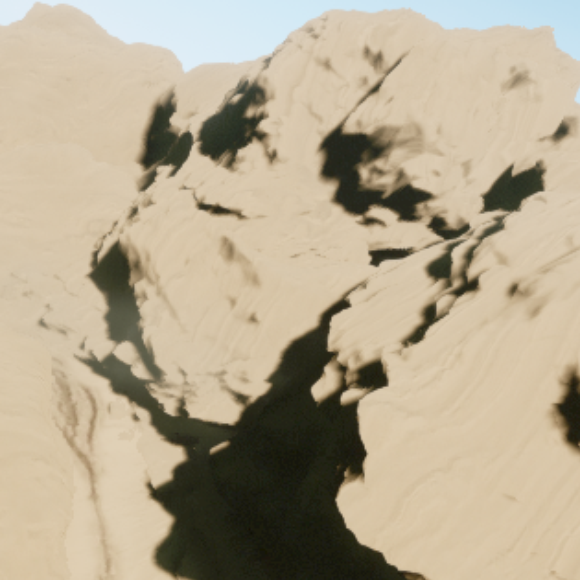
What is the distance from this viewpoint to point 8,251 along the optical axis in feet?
190

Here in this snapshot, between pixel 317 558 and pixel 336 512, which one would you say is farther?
pixel 317 558

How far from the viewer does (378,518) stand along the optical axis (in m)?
29.6

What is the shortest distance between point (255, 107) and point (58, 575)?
34.5m

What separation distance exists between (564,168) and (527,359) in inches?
919

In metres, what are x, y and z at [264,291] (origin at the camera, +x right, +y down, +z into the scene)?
(-1.80, -0.19, 47.03)

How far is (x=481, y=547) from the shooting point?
99.0ft

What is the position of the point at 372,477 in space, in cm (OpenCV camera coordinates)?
(413, 864, 2985)

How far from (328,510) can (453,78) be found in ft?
107

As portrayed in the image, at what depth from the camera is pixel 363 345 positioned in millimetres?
38662

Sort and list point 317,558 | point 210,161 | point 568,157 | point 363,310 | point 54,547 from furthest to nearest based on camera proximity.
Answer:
point 210,161, point 568,157, point 363,310, point 317,558, point 54,547

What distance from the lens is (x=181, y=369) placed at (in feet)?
163

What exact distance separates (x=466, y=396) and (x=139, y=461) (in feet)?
96.1

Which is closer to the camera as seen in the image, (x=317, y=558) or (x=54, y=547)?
(x=54, y=547)

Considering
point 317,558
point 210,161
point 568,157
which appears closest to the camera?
point 317,558

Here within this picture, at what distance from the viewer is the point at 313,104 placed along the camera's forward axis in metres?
47.8

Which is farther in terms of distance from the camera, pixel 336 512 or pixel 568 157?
pixel 568 157

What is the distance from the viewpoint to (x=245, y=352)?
4743 cm

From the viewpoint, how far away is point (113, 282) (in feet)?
185

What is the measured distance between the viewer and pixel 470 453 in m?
31.7

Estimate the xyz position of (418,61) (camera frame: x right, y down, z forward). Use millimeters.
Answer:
(10351, -18368, 44154)

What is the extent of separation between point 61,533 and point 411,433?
19.6 meters

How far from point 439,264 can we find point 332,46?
64.3ft
